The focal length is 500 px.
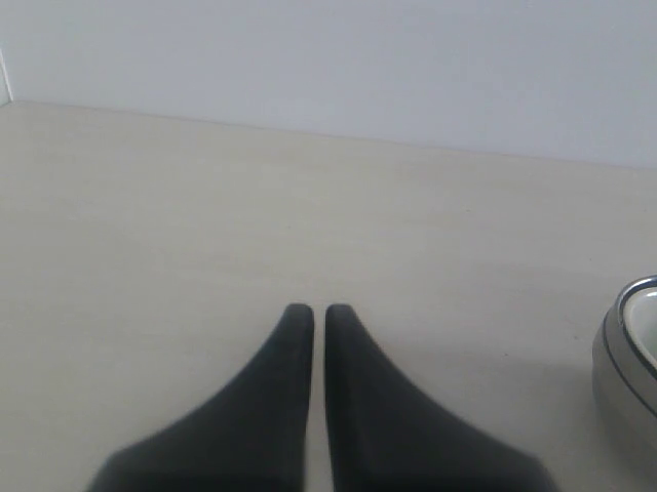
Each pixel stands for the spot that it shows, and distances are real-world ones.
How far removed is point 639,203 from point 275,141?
0.438m

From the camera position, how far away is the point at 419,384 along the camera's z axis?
0.339 metres

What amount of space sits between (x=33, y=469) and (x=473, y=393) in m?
0.263

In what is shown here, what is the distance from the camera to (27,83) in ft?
2.228

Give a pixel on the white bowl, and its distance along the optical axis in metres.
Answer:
(649,321), 0.325 metres

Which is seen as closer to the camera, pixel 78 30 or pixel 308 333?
pixel 308 333

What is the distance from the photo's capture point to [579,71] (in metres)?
0.604

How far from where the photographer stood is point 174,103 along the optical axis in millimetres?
676

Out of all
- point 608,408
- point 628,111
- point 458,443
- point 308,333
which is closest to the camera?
point 458,443

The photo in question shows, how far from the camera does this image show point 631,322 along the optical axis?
0.297m

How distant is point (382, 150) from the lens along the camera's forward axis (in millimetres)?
657

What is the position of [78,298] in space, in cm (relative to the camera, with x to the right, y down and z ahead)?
(-18.5, 5.7, 38.1)

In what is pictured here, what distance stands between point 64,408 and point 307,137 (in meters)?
0.450

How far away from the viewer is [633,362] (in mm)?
282

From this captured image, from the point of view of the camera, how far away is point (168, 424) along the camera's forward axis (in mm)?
300

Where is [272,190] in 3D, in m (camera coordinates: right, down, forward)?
(-0.058, -0.036, 0.544)

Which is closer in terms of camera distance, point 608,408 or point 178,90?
point 608,408

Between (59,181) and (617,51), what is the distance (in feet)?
2.069
